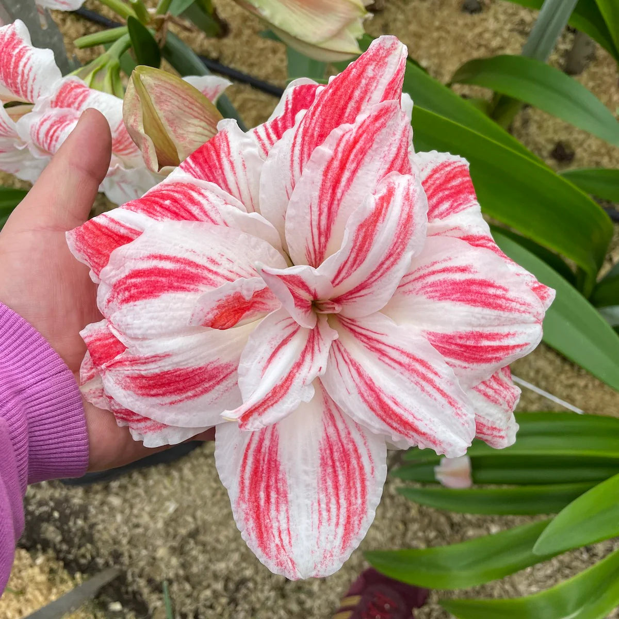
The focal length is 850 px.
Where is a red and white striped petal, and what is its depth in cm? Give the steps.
Location: (331, 118)
Opposite edges: (260, 207), (400, 42)
Span in pixels = √((400 - 260)² + (207 - 42)²) = 216 px
True span ≈ 8.3 cm
Distance = focal length × true span / span in pixels = 850 × 8.3 / 216 = 32.7 cm
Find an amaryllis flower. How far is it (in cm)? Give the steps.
Location: (309, 311)
Opposite edges: (249, 545), (387, 36)
Span in pixels = √((387 - 249)² + (545 - 36)²) = 527 px
True span ≈ 20.0 cm
Distance = focal length × true span / span in pixels = 850 × 20.0 / 527 = 32.3 cm
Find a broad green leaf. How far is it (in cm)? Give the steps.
Location: (522, 191)
Opposite edges: (412, 111), (604, 253)
Span in pixels = √((604 - 412)² + (253 - 111)²) = 239 px
True span ≈ 13.4 cm
Distance = focal length × true span / span in pixels = 850 × 13.4 / 239 = 47.7 cm
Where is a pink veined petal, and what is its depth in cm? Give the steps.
Location: (163, 209)
Opposite edges: (67, 237), (256, 213)
Span in pixels = √((256 - 67)² + (237 - 213)²) = 191 px
True span ≈ 7.3 cm
Distance = focal length × true span / span in pixels = 850 × 7.3 / 191 = 32.5 cm
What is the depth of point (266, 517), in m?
0.330
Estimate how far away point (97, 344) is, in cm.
33.1
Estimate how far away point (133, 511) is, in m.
0.696
